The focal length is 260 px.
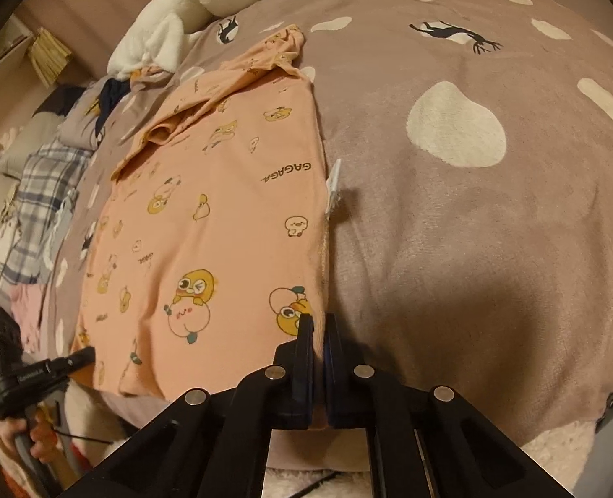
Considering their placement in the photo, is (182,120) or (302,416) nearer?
(302,416)

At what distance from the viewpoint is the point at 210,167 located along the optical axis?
0.202 metres

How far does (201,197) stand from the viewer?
0.187m

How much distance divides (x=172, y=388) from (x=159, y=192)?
18.9 centimetres

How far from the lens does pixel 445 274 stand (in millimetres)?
98

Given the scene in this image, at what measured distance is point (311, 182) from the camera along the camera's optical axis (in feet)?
0.467

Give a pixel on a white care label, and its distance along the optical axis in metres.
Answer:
(334, 186), 0.132 metres

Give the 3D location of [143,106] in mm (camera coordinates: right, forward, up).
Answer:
(-435, 511, 379)

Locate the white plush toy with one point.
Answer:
(182,19)

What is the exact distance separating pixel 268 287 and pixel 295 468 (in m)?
0.104

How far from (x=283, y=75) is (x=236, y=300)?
234mm

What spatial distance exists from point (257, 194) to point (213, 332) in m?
0.086

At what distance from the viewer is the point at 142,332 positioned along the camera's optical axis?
153 mm

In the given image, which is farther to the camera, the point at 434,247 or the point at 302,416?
the point at 434,247

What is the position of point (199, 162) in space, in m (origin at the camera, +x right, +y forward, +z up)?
(-0.100, 0.218, 0.081)

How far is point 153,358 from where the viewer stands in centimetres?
14.2

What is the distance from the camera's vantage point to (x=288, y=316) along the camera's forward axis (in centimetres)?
12.1

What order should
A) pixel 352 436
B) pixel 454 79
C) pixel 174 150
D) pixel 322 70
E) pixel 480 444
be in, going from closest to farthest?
1. pixel 480 444
2. pixel 352 436
3. pixel 454 79
4. pixel 322 70
5. pixel 174 150

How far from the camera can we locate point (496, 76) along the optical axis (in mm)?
121
